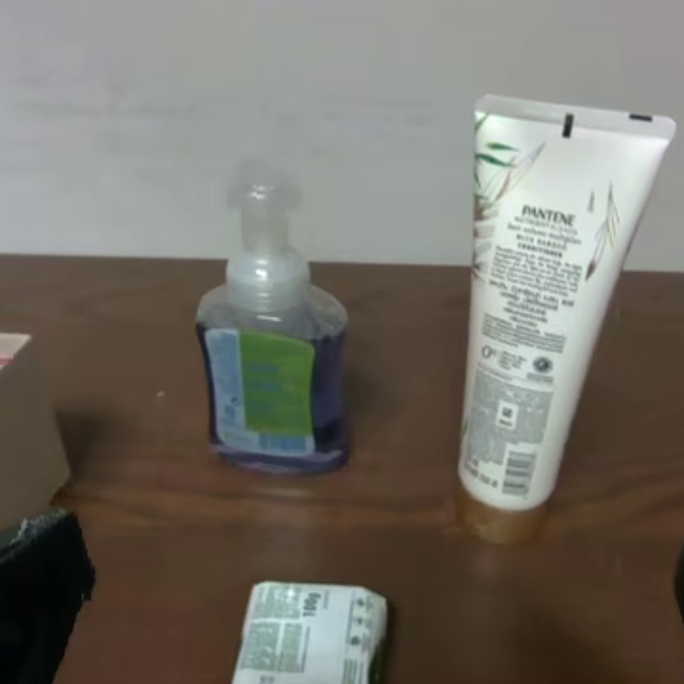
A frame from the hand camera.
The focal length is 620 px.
Query: Between the small packet @ (316, 633) and the white tube @ (553, 306), which would max() with key set to pixel x return, the white tube @ (553, 306) or the small packet @ (316, 633)?
Result: the white tube
Query: With the photo rotated by two full turns, is the small packet @ (316, 633) to the right or left of the white tube @ (553, 306)?
Result: left
Query: Reading the picture upward from its lower edge, which comes last, the soap bottle @ (274, 361) or the small packet @ (316, 633)?
Result: the soap bottle
